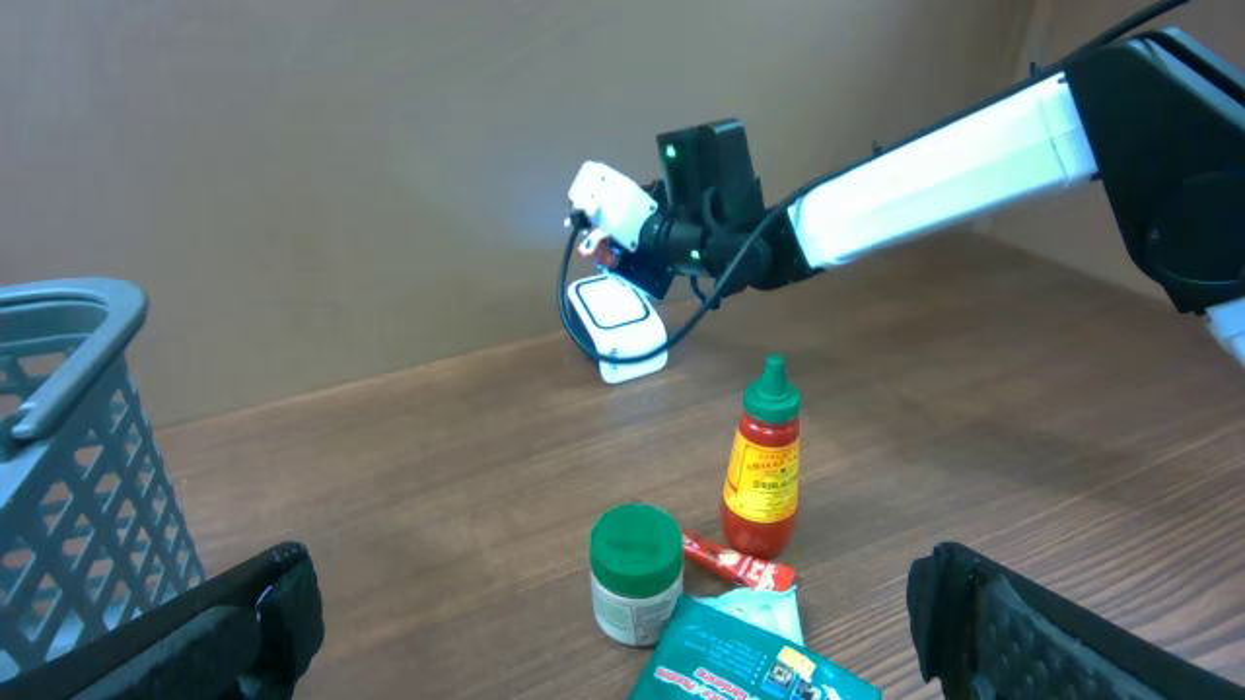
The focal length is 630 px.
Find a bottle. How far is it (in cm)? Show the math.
Position in the image: (763, 473)
Opposite edges: (732, 455), (798, 459)
Apparent span = √((798 − 732)² + (459 − 455)²) = 66 px
True span ≈ 4.9 cm
Depth = focal length × true span / apparent span = 630 × 4.9 / 66 = 46.8 cm
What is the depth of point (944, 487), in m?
0.580
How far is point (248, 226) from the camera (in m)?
0.636
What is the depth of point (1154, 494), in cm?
56.2
